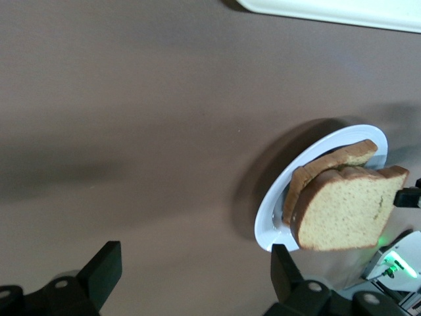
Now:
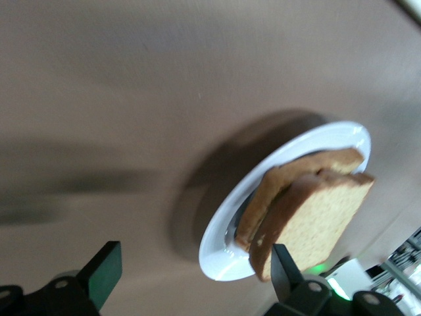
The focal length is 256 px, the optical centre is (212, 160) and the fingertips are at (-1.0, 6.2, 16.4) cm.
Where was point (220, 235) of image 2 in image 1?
[268, 218]
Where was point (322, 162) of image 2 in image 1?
[338, 158]
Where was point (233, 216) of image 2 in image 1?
[275, 203]
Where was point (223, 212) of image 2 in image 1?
[267, 202]
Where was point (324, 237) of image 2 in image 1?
[360, 222]
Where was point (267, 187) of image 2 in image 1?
[296, 182]
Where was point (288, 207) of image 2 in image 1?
[309, 194]
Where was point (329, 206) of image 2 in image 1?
[351, 194]
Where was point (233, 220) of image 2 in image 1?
[279, 206]
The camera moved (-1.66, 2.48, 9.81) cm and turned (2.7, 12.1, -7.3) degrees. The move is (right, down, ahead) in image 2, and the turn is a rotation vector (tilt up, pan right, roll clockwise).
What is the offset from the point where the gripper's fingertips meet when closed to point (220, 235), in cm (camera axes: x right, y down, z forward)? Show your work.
Match in image 1: (268, 218)
Lens distortion: small
Corrected for the turn = (268, 218) rotated by (-2.7, -12.1, 7.3) degrees = (205, 233)
Shift in x = 205 − 220 = -15 px
Pixels from centre = 205 − 212 = -7 px
Depth = (focal length × move right − pixels from centre × move ahead) ÷ shift = (256 × (-1.66) − (-7) × 9.81) ÷ (-15) = (-424.96 − (-68.67)) ÷ (-15) = -356.29 ÷ (-15) = 23.8 cm
Right of the camera = (x − centre x) × depth ÷ focal length = (220 − 212) × 23.8 ÷ 256 = 0.7 cm
Down from the camera = (y − centre y) × depth ÷ focal length = (235 − 160) × 23.8 ÷ 256 = 7.0 cm
Offset = (right, down, depth) − fingertips = (0.7, 7.0, 23.8) − (-1.0, 6.2, 16.4) = (1.7, 0.8, 7.4) cm
If I closed now, would that point be between the fingertips? no
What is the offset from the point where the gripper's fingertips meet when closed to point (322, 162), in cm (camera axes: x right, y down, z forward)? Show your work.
Match in image 1: (338, 158)
Lens distortion: small
Corrected for the turn = (338, 158) rotated by (-2.7, -12.1, 7.3) degrees = (275, 181)
Shift in x = 275 − 322 = -47 px
Pixels from centre = 275 − 212 = 63 px
Depth = (focal length × move right − pixels from centre × move ahead) ÷ shift = (256 × (-1.66) − 63 × 9.81) ÷ (-47) = (-424.96 − 618.03) ÷ (-47) = -1042.99 ÷ (-47) = 22.2 cm
Right of the camera = (x − centre x) × depth ÷ focal length = (322 − 212) × 22.2 ÷ 256 = 9.5 cm
Down from the camera = (y − centre y) × depth ÷ focal length = (162 − 160) × 22.2 ÷ 256 = 0.2 cm
Offset = (right, down, depth) − fingertips = (9.5, 0.2, 22.2) − (-1.0, 6.2, 16.4) = (10.5, -6.0, 5.8) cm
If I closed now, would that point be between the fingertips? no
